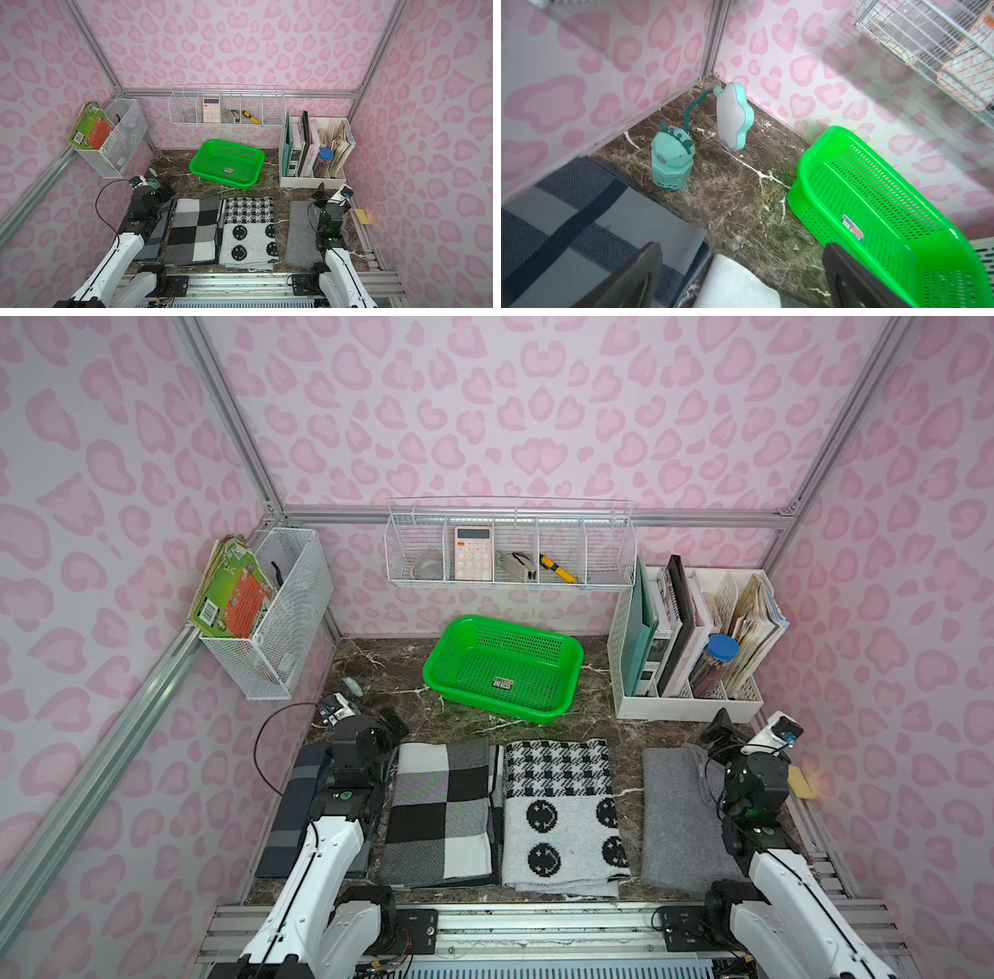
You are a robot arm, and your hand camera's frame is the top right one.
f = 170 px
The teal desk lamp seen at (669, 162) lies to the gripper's left.
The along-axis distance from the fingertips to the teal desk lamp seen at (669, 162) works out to 0.14 m.
